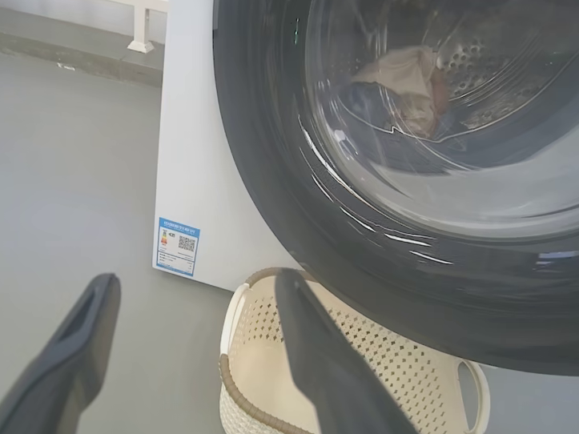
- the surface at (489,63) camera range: 19.1 inches
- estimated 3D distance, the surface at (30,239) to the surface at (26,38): 30.2 inches
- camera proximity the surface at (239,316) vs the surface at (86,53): the surface at (239,316)
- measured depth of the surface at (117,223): 27.5 inches
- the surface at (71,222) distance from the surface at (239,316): 15.8 inches
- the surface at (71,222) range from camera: 26.1 inches
